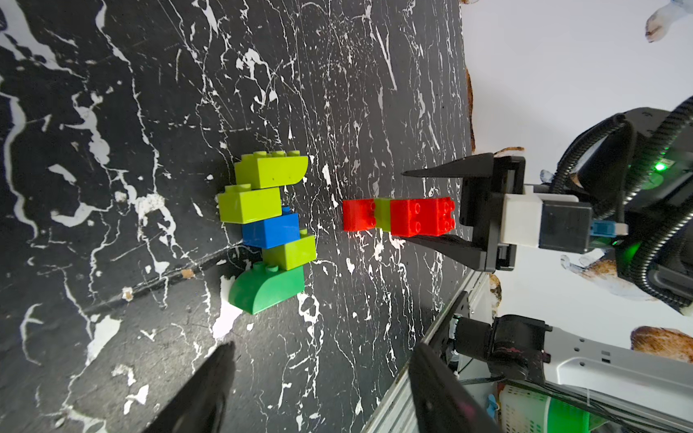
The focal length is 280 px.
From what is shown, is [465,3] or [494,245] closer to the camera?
[494,245]

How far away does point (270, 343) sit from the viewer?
0.225m

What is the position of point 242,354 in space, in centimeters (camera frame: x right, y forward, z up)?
(-8.0, 20.6, -9.7)

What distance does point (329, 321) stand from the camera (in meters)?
0.282

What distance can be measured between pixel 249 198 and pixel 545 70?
69.8cm

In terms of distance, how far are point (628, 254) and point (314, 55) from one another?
1.096 ft

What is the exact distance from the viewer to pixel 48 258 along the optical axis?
12.1 cm

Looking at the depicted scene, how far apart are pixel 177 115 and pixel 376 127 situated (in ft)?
0.761

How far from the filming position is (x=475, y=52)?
65.2 centimetres

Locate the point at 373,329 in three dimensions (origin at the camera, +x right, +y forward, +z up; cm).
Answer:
(3.1, 34.8, -13.0)

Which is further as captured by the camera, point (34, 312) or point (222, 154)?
point (222, 154)

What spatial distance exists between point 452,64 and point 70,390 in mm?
650

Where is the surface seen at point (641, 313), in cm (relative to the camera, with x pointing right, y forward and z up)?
(62.5, 65.1, -19.0)

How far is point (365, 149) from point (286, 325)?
0.197 meters

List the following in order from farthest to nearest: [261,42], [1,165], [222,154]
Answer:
[261,42]
[222,154]
[1,165]

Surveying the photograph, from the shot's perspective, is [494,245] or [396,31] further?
[396,31]

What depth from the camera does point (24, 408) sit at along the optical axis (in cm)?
11.8

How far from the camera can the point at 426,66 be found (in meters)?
0.452

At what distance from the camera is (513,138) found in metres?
0.670

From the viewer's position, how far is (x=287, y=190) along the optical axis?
0.234m

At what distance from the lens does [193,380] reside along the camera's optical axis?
2.87 inches

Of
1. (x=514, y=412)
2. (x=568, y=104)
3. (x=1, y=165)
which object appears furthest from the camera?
(x=514, y=412)

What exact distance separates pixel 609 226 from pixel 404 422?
0.344 m
